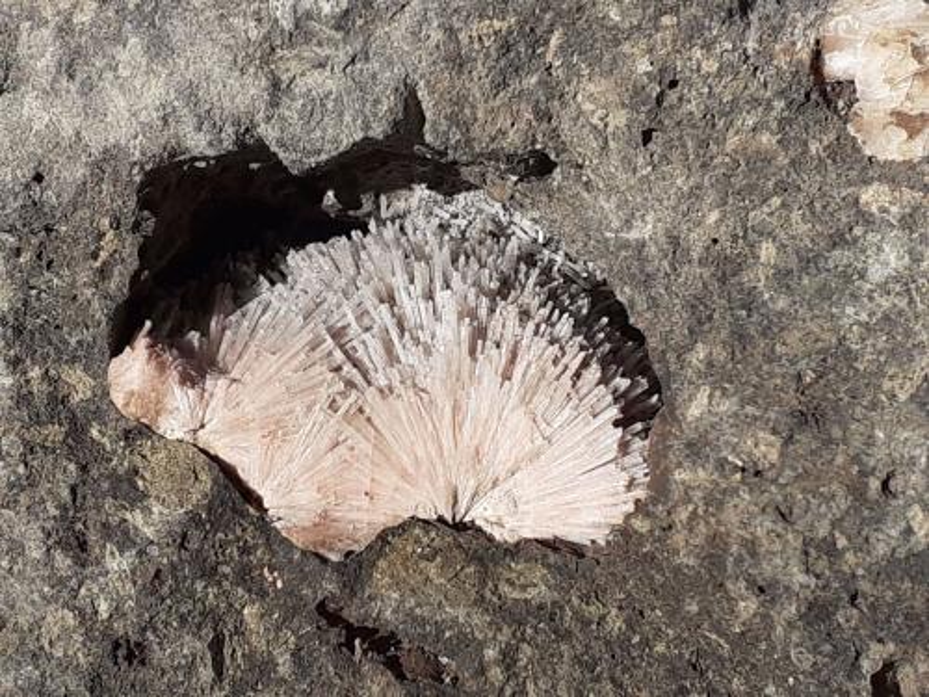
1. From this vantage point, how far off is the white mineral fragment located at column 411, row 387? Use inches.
7.7
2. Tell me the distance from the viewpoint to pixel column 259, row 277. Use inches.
8.3
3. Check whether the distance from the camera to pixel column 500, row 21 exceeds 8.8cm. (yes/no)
yes
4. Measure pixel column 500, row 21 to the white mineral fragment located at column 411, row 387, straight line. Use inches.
1.6
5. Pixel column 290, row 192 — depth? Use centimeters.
21.4
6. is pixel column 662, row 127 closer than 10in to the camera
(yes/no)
yes
